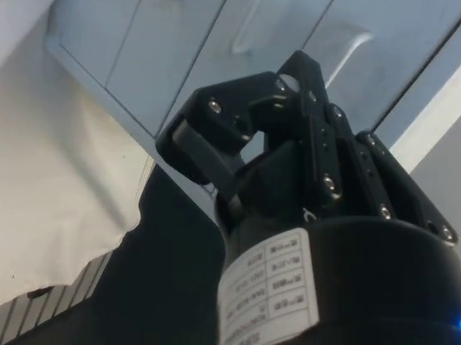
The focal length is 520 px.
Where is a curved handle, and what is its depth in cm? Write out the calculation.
Pixel: (256, 30)
Endpoints: (249, 6), (277, 21)
Apparent size = √((277 - 249)² + (21 - 6)²) = 32 px
Physical size ≈ 2.4 cm
Distance = focal length × physical size / apparent size = 520 × 2.4 / 32 = 39.0 cm
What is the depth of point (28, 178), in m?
0.68
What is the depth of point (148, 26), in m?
0.45
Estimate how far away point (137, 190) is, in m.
0.94
